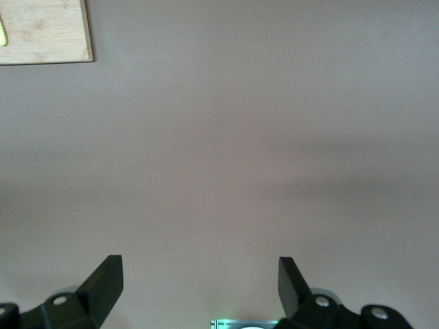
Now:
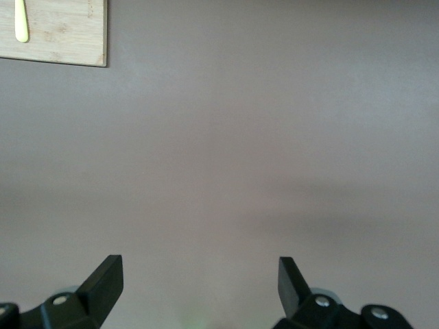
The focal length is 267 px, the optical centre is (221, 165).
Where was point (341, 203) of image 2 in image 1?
[363, 178]
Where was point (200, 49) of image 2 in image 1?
[191, 26]
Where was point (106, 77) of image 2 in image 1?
[95, 72]
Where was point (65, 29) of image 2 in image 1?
[43, 25]
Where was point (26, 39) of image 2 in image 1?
[4, 42]
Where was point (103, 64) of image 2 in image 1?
[90, 58]
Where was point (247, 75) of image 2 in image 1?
[246, 49]
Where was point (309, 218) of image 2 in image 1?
[329, 197]
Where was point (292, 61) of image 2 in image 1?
[295, 26]
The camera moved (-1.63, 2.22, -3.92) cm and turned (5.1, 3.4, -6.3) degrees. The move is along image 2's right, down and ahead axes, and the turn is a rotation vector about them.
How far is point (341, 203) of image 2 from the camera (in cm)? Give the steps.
In image 1: (363, 178)
Lens distortion: small
Without the rotation = (363, 178) rotated by (-5.1, -3.4, 6.3) degrees = (341, 216)
Disparity in y = 216 - 203 = 13 px
Pixels from centre = 216 - 165 = 51 px
Depth = (focal length * move down - pixels from centre * move ahead) / disparity = (267 * 2.22 - 51 * (-3.92)) / 13 = (592.74 - (-199.92)) / 13 = 792.66 / 13 = 61.0 cm
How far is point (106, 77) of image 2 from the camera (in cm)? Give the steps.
In image 1: (95, 72)
Lens distortion: small
Without the rotation = (95, 72) rotated by (-5.1, -3.4, 6.3) degrees = (89, 82)
Disparity in x = 89 - 106 = -17 px
Pixels from centre = 89 - 221 = -132 px
Depth = (focal length * move right - pixels from centre * move ahead) / disparity = (267 * (-1.63) - (-132) * (-3.92)) / (-17) = (-435.21 - 517.44) / (-17) = -952.65 / (-17) = 56.0 cm
